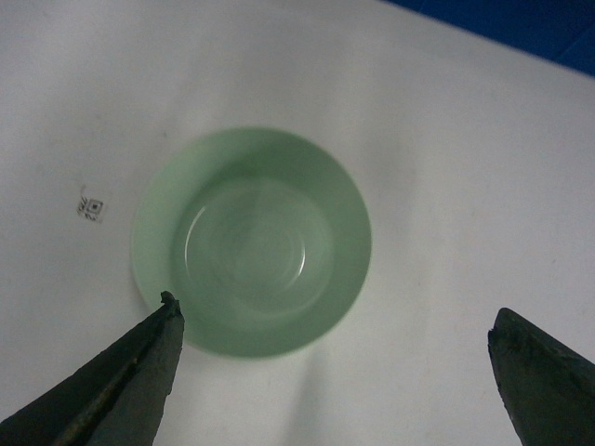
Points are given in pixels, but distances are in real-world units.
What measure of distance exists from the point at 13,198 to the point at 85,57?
0.102 meters

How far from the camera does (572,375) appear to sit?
75 millimetres

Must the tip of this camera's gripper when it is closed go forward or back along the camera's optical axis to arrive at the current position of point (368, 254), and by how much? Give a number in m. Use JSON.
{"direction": "forward", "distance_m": 0.108}

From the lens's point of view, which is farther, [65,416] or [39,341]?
[39,341]

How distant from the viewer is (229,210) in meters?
0.230

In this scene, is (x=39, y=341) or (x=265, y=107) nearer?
(x=39, y=341)

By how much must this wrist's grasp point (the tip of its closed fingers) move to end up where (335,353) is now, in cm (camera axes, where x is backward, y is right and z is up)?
(-11.8, 0.8, -4.8)

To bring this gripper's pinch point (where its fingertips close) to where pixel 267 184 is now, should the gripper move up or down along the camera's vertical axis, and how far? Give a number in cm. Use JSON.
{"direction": "up", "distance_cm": 5.3}

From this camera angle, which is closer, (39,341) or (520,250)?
(39,341)

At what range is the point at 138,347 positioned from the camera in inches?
3.09

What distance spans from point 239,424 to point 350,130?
0.193 m

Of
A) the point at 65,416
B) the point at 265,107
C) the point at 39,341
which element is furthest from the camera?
the point at 265,107

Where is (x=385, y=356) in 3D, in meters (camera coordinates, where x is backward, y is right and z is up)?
(-0.222, 0.047, -0.074)

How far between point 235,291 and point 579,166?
10.23 inches

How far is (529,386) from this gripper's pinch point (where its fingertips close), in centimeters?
4.7

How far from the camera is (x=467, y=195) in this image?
0.839 feet

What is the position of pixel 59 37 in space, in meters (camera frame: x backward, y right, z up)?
(-0.245, -0.162, 0.128)

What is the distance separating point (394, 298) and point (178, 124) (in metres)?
0.175

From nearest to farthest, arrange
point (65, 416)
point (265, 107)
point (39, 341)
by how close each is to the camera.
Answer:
point (65, 416), point (39, 341), point (265, 107)

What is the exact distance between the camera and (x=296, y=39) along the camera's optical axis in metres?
0.266

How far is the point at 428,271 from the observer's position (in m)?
0.239

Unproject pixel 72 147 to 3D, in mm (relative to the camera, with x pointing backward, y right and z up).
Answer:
(-228, -142, 52)

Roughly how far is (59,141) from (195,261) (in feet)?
0.372

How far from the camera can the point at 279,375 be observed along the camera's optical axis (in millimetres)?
212

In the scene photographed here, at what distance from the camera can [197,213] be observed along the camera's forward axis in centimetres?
22.7

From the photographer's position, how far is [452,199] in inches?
9.98

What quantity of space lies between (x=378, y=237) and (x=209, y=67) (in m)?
0.160
